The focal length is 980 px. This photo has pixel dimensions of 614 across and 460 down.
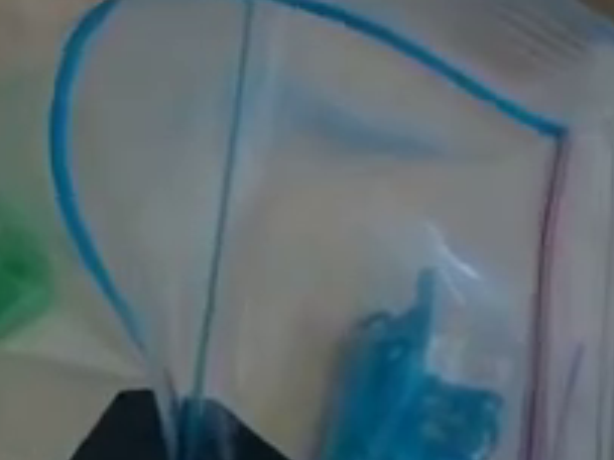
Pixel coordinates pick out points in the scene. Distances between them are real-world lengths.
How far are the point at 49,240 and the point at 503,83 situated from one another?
0.910 ft

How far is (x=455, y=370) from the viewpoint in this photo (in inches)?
18.29

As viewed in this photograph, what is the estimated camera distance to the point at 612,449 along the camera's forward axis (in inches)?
20.59

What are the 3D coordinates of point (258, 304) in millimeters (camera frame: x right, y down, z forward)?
(-21, 30, 403)

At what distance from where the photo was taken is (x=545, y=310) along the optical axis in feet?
1.691

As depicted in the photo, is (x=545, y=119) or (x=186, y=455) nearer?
(x=186, y=455)

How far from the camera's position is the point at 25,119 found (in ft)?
1.151

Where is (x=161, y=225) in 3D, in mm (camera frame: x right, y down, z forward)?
(-57, -2, 379)

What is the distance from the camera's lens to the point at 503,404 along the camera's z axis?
0.477 meters

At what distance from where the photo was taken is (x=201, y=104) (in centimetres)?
40.3

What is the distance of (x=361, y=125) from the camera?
462 mm

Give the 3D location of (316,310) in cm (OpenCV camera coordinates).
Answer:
(0.2, 3.4, 42.2)

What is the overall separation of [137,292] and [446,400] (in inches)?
5.88

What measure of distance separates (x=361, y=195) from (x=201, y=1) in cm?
11.1

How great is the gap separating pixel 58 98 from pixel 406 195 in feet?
0.585

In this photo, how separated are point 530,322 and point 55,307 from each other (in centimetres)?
25.4

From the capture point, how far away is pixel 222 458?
0.084 metres

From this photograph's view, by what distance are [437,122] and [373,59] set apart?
0.046m

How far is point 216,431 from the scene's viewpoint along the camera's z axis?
90 mm
